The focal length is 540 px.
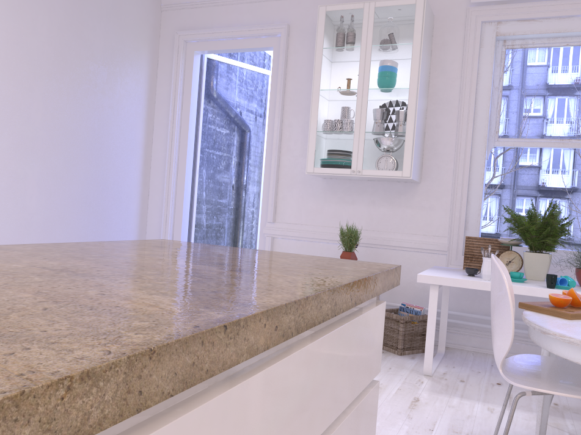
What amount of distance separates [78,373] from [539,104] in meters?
4.37

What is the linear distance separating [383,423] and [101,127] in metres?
3.42

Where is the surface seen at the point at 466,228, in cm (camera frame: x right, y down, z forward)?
(135, 8, 417)

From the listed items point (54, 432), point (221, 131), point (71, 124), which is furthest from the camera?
point (221, 131)

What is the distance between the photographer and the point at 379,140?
401 centimetres

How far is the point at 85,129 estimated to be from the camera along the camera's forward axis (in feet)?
14.6

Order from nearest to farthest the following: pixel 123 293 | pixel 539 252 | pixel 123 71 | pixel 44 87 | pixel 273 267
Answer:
1. pixel 123 293
2. pixel 273 267
3. pixel 539 252
4. pixel 44 87
5. pixel 123 71

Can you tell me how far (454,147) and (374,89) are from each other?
78cm

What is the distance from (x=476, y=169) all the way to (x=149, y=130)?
119 inches

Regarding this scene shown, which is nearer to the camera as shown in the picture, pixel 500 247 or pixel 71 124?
pixel 500 247

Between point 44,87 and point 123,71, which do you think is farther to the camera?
point 123,71

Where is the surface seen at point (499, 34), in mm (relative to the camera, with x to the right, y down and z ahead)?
(1569, -1377, 4105)

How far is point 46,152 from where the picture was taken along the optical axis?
4.10 m

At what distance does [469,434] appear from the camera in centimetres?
245

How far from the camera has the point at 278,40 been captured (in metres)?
4.82

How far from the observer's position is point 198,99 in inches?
209

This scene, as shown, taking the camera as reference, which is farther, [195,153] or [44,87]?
[195,153]

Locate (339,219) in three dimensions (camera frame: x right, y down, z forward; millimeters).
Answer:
(412, 21, 4524)

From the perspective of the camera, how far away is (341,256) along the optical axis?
397 centimetres

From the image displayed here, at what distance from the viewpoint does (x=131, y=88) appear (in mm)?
4939

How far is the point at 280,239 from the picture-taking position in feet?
15.5

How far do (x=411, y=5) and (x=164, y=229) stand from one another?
293cm

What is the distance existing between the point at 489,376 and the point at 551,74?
7.47ft
